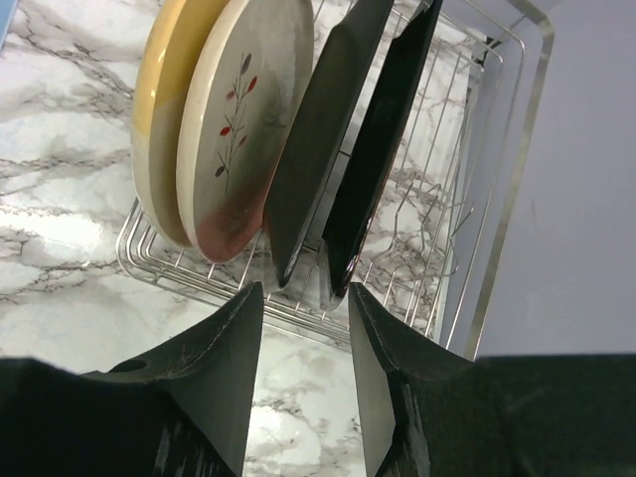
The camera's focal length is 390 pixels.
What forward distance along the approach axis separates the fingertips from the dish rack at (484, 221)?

24.1 cm ahead.

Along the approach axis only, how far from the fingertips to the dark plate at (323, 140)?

Roughly 8.1 cm ahead of the tips.

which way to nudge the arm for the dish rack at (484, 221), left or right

Right for the dish rack at (484, 221).

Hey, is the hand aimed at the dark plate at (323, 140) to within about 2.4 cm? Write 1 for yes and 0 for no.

1

